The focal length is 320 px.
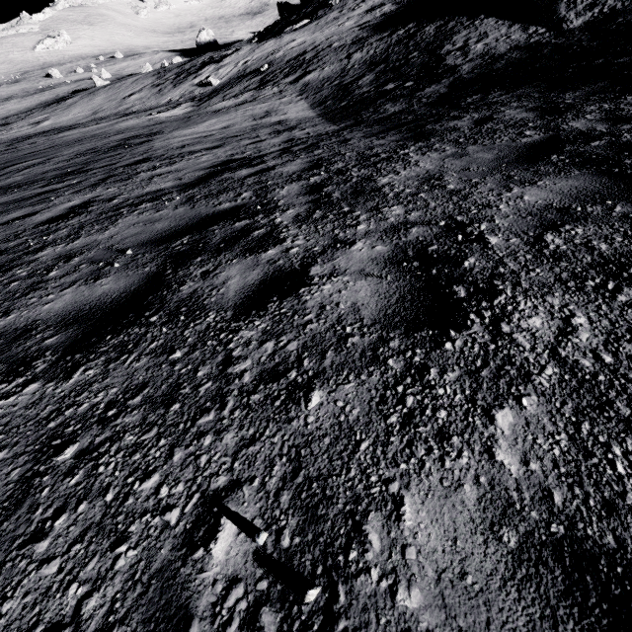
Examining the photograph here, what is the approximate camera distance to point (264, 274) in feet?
7.90

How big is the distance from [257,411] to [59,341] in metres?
1.66

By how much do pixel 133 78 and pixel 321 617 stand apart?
148 ft

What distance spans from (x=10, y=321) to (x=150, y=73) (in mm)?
41633

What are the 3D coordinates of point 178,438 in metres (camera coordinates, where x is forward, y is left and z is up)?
(1.33, 0.58, -0.52)

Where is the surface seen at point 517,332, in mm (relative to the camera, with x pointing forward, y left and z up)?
(1497, -957, -77)

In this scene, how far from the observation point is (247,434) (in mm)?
1294

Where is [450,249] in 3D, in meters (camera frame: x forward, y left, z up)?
(2.24, -0.95, 0.47)

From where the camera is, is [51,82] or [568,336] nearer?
[568,336]

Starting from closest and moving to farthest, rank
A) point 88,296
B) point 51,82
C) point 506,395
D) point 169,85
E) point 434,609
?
1. point 434,609
2. point 506,395
3. point 88,296
4. point 169,85
5. point 51,82

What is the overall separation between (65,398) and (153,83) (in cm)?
3768

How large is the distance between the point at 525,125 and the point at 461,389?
5.48m

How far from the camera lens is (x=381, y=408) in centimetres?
129

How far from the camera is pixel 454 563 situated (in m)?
0.87

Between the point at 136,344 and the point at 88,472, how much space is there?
831mm

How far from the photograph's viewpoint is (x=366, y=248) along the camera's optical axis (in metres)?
2.47

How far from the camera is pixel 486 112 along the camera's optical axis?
6332 mm

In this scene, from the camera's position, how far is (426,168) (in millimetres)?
3998

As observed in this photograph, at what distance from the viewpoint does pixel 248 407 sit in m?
1.40

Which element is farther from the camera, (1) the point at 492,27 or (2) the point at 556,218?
(1) the point at 492,27

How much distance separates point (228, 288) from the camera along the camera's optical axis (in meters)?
2.31

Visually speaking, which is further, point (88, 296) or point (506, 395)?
point (88, 296)

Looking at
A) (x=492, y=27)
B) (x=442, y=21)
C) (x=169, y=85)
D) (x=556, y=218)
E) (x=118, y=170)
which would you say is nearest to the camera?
(x=556, y=218)
